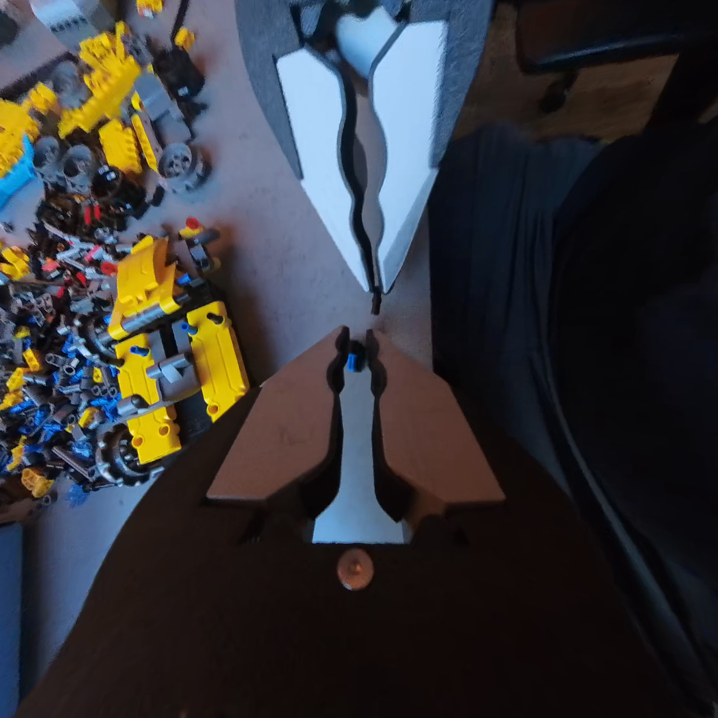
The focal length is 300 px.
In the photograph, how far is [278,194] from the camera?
217mm

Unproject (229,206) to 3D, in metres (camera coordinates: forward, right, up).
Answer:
(0.225, -0.096, 0.114)

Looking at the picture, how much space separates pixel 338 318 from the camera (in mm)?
194

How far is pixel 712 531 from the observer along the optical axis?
15.3cm

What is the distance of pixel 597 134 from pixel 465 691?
121.3cm

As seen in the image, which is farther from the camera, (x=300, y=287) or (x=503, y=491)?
(x=300, y=287)

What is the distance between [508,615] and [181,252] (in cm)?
22.1

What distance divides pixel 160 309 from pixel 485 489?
0.172m

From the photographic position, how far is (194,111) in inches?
9.48

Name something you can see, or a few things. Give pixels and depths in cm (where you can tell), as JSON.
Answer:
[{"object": "blue pin", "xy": [351, 367]}, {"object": "grey table", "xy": [279, 252], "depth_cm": 21.0}]

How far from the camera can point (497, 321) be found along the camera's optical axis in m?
0.261

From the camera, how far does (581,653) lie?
0.041 metres

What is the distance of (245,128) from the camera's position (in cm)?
23.2

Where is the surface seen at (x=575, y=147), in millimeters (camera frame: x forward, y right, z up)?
(269, 193, 188)

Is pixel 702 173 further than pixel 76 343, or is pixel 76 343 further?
pixel 76 343

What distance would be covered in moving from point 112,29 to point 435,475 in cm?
45.4

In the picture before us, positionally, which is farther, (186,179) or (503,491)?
(186,179)

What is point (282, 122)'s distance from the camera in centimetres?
12.9
